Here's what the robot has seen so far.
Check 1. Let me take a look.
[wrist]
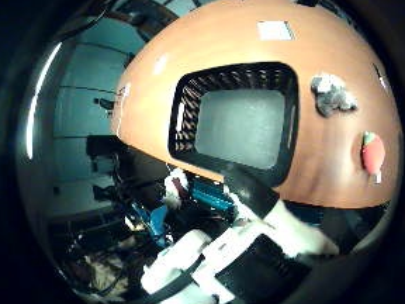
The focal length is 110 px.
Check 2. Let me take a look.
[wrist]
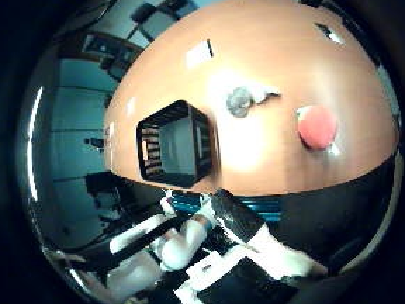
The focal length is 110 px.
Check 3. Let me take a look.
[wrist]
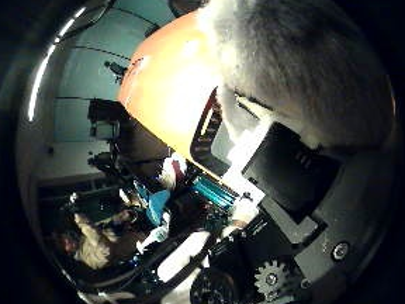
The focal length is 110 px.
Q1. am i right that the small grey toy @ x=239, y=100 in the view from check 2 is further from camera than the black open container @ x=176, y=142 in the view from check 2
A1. nope

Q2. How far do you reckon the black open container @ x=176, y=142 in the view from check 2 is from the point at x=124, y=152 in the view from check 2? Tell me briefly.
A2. 83.0 cm or so.

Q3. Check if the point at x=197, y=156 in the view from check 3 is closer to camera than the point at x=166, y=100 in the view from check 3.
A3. yep

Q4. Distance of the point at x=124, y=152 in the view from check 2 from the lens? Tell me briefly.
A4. 97.1 cm, roughly.

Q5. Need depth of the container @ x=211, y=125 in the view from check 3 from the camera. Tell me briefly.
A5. About 42.5 cm.

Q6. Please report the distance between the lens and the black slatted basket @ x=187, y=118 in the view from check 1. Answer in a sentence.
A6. That's 40.6 cm.

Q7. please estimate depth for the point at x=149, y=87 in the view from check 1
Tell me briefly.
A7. Depth: 71.1 cm.

